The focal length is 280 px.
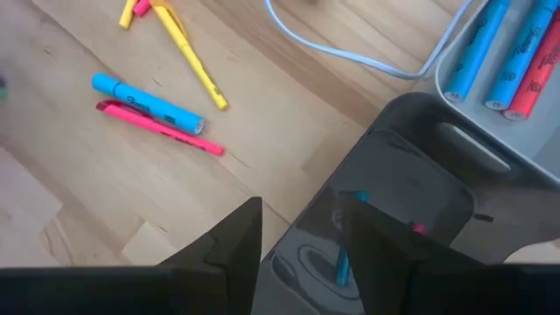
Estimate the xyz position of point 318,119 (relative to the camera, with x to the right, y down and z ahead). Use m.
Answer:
(0.040, -0.039, 0.275)

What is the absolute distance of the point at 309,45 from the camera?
0.255 m

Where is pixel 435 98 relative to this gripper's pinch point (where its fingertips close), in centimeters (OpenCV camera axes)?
(9.6, -6.0, 8.1)

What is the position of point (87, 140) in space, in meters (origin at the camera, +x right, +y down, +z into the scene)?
(-0.198, -0.020, 0.293)

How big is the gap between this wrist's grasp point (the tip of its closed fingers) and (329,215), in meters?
0.167

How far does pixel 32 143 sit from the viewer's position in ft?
0.976

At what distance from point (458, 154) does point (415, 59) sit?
10.5 centimetres

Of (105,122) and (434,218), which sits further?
(105,122)

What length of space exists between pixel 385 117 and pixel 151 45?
24.4 centimetres

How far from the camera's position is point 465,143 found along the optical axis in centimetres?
20.6

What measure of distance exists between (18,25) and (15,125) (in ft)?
0.361

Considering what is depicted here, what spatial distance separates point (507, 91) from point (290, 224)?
0.226m

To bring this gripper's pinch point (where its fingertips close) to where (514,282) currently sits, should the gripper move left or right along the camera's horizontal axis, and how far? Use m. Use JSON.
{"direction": "right", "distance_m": 0.023}

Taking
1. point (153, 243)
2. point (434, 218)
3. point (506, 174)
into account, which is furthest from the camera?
point (153, 243)

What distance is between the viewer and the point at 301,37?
0.282 metres

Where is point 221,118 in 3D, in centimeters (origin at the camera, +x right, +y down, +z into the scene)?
(-5.5, -4.1, 28.3)

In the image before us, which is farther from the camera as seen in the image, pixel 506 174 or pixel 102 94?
pixel 102 94

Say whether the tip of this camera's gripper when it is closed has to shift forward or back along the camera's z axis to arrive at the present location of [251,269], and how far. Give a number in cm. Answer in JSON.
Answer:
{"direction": "back", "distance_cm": 3.0}

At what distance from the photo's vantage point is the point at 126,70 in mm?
294

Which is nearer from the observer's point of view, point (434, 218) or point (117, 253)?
point (434, 218)

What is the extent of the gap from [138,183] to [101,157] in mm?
48

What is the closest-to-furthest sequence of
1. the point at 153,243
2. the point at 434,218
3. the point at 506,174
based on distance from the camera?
the point at 506,174, the point at 434,218, the point at 153,243

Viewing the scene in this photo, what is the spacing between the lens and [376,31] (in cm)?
27.7

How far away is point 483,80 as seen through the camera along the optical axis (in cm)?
26.3

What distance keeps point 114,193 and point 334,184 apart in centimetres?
22.2

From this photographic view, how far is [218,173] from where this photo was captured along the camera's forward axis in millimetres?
280

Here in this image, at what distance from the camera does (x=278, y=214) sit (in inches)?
10.74
